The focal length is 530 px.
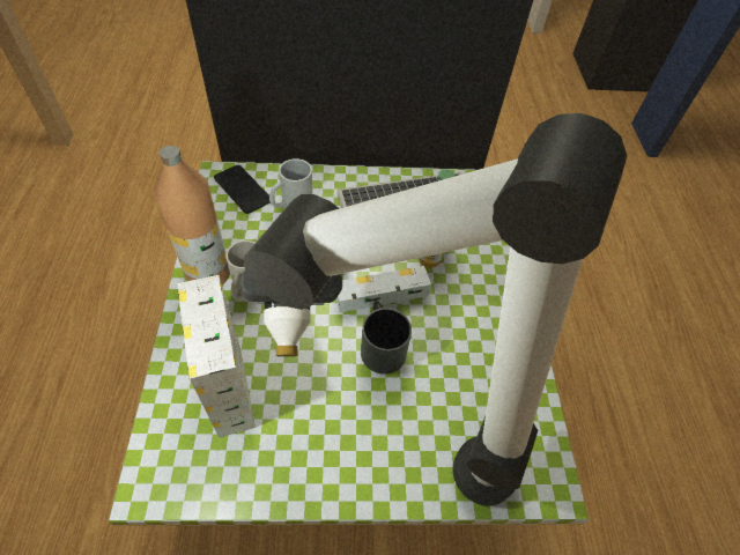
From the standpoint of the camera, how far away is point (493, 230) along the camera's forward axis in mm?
408

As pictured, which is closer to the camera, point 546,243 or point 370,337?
point 546,243

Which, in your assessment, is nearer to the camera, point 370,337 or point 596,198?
point 596,198

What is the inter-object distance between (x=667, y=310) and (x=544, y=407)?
121.1cm

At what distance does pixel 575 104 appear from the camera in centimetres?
258.0

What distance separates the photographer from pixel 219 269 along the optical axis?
1.015 metres

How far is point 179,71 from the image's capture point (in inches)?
101.24

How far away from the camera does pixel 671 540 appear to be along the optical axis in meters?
1.429

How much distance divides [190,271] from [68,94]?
6.385 ft

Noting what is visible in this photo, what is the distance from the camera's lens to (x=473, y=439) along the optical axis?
85.7 cm

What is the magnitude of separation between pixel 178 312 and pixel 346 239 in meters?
0.653

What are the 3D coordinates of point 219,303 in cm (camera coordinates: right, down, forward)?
(-21.7, 3.7, 76.4)

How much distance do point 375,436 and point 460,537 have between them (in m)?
0.708

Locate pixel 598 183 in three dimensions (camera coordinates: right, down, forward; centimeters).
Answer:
(15.4, -6.4, 35.9)

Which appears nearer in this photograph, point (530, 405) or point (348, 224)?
point (348, 224)

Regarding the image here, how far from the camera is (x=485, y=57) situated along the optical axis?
1261 mm

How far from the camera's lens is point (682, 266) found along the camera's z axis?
2005 mm

